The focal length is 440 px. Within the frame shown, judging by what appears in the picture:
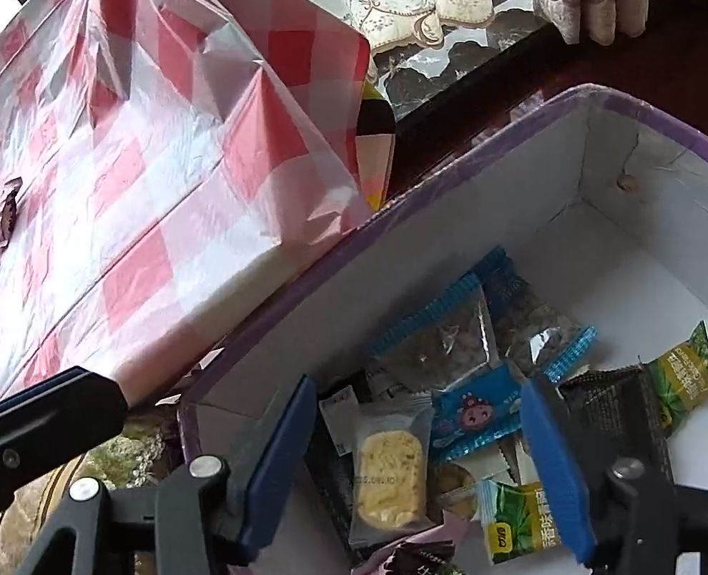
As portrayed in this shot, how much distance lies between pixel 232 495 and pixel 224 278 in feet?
0.465

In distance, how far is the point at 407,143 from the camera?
3.234ft

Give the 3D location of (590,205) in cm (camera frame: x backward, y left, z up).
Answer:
(-29.0, -17.4, 6.1)

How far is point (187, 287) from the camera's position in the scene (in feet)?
0.698

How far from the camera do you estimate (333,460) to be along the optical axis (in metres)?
0.255

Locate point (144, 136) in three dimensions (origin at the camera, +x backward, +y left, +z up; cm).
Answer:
(-30.2, 16.7, 11.4)

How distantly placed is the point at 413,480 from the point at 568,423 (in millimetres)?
152

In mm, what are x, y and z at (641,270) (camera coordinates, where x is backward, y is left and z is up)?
(-258, -197, 10)

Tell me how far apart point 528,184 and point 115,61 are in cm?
35.2

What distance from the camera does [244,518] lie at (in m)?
0.070

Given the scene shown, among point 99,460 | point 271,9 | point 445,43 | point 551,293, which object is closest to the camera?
point 99,460

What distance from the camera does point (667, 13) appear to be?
923 mm

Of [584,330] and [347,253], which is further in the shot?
[584,330]

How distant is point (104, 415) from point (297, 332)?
0.477ft

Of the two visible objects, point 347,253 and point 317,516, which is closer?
point 347,253

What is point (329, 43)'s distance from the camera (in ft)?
1.285

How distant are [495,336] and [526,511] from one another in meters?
0.107

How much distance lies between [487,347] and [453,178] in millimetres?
96

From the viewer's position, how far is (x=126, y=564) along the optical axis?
0.065 m

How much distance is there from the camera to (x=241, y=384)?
24.2 cm

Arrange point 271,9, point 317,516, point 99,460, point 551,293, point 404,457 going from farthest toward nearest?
point 271,9
point 551,293
point 317,516
point 404,457
point 99,460

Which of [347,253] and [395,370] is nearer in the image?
[347,253]

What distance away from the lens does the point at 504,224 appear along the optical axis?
270 millimetres
